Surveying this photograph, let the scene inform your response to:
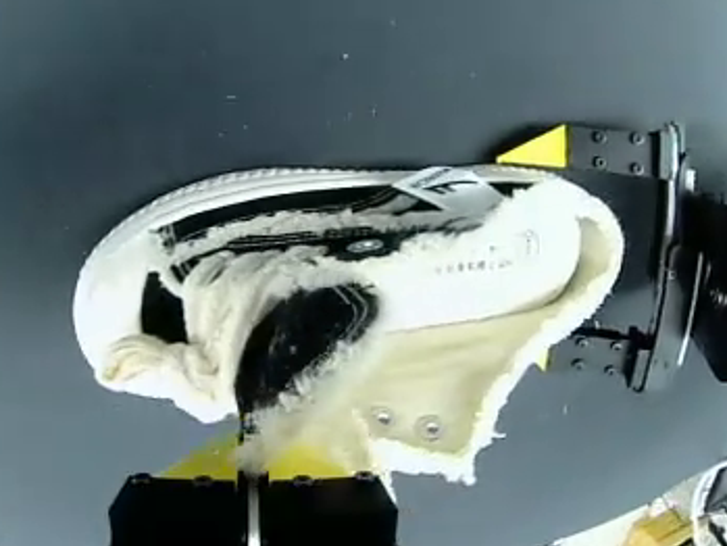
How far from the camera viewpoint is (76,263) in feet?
0.659

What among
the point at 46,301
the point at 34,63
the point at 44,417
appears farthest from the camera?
the point at 44,417

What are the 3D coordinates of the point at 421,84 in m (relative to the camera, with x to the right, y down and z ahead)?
(0.032, -0.090, 0.199)

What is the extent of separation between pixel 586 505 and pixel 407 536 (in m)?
0.163

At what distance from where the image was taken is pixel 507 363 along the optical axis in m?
0.177

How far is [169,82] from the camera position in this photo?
0.183m

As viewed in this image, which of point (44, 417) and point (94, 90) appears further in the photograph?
point (44, 417)

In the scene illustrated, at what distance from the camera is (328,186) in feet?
0.585

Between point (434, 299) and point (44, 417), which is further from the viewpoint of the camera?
point (44, 417)

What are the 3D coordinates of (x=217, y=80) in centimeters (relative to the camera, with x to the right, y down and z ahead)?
(-6.5, -9.2, 18.6)

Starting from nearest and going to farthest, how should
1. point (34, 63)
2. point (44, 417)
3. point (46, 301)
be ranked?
point (34, 63) < point (46, 301) < point (44, 417)

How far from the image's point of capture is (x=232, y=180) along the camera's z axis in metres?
0.187

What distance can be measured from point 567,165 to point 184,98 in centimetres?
18.4

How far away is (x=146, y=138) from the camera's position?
18.9 cm

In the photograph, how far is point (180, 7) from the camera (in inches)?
6.78

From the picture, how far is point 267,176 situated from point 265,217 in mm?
42

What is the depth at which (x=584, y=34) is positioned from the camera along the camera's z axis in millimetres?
200

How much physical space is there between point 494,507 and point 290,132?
0.291 meters

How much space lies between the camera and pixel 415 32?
0.627ft

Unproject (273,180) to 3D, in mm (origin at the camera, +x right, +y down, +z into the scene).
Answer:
(-38, -41, 186)

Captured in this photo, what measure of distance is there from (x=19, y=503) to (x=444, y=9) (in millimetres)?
465

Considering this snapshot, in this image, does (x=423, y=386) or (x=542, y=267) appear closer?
(x=423, y=386)

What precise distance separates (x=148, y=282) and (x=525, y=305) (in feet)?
0.570
